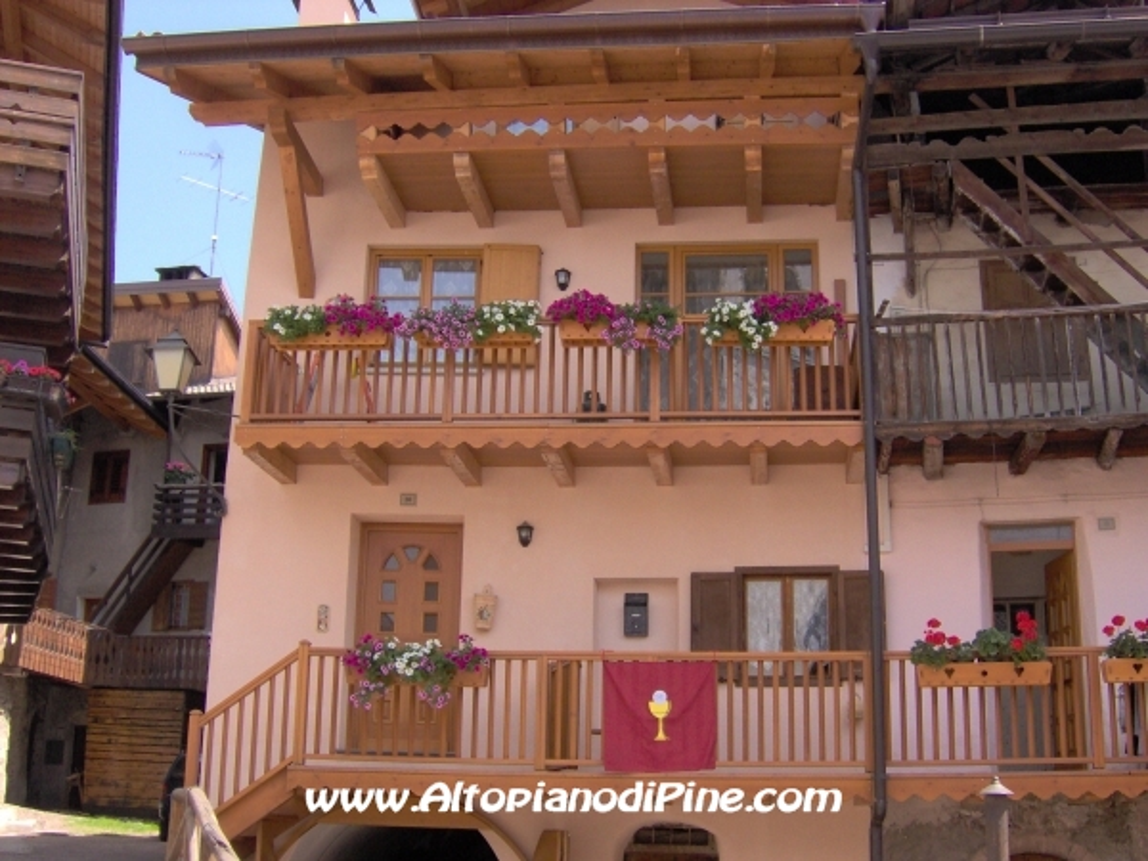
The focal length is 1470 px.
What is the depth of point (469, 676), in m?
13.445
